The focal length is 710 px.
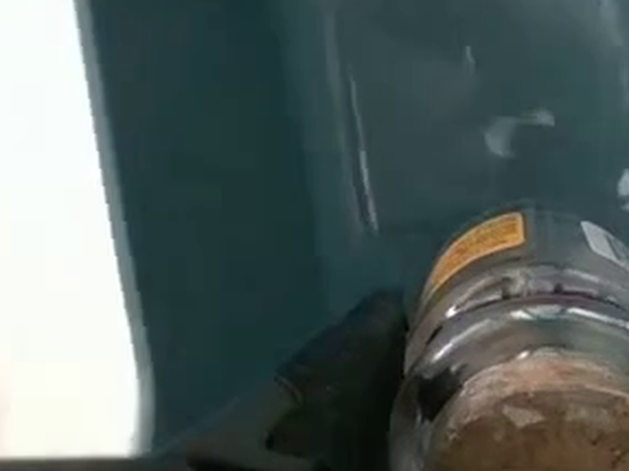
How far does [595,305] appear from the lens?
0.262 ft

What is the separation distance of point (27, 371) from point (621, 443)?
0.178 meters

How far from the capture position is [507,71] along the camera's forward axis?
0.168 m

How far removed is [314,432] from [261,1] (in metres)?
0.142

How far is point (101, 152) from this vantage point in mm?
201

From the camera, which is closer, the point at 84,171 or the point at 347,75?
the point at 347,75

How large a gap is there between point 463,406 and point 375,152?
111 millimetres

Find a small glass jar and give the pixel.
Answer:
(544, 375)

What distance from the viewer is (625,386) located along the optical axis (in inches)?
2.75

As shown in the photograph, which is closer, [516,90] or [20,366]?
[516,90]

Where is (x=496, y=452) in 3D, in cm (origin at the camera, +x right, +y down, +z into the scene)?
(1.9, 2.3, 7.3)

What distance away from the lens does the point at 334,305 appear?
0.609 feet

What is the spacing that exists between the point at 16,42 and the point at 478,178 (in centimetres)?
12.8

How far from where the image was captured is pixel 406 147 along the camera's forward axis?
0.580 feet

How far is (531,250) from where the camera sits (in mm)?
91

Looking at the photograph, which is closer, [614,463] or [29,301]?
[614,463]

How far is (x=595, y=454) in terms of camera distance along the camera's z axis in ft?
0.229

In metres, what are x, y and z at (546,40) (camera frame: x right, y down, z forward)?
(0.056, -0.048, 0.164)
